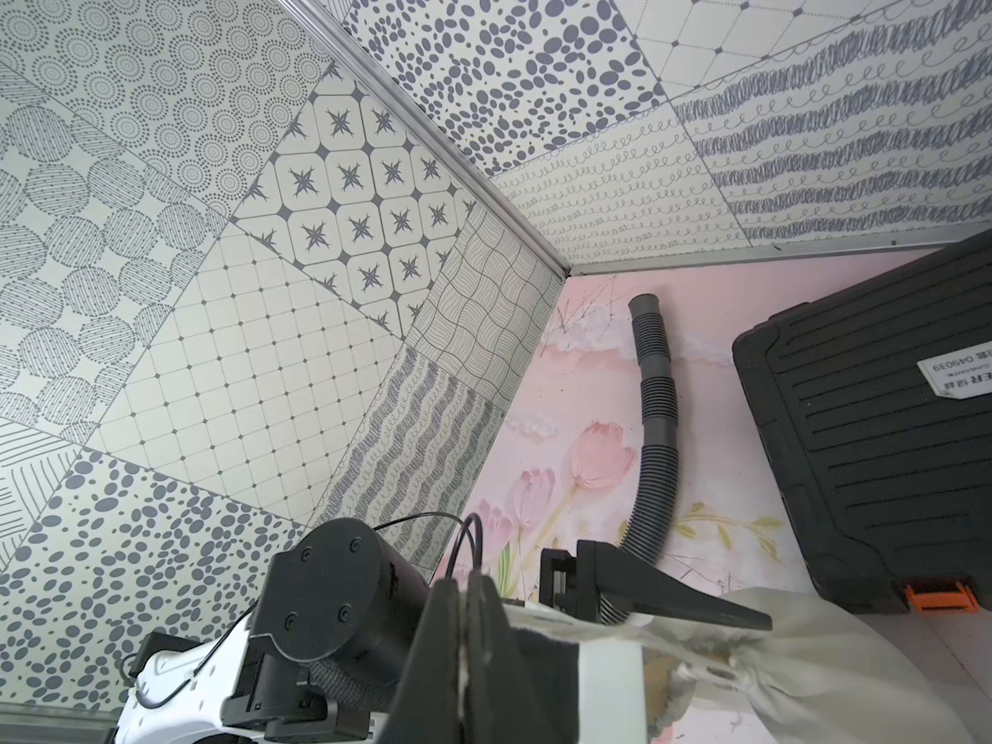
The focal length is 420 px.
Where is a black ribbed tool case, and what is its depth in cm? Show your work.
Position in the image: (916, 478)
Edge pixels: (895, 270), (895, 612)
Span in the image = 612 - 270 = 342 px
Physical span ≈ 29.3 cm
Distance from the camera = focal length * physical span / span in the image = 420 * 29.3 / 342 = 36.0 cm
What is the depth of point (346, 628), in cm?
17.5
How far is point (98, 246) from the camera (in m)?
0.555
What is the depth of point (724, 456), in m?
0.527
